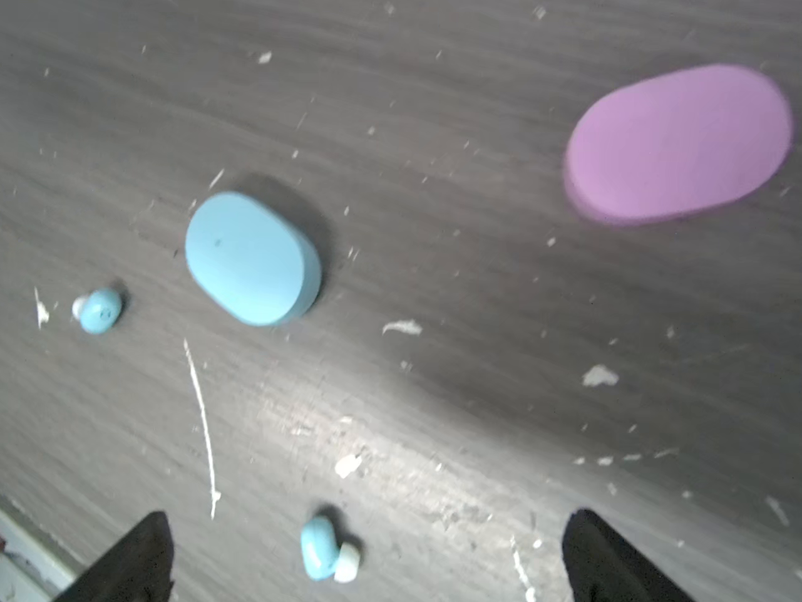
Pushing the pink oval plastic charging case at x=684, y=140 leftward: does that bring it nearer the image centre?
Yes.

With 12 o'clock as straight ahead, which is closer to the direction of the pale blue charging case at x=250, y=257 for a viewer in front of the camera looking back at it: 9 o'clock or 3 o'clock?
3 o'clock.

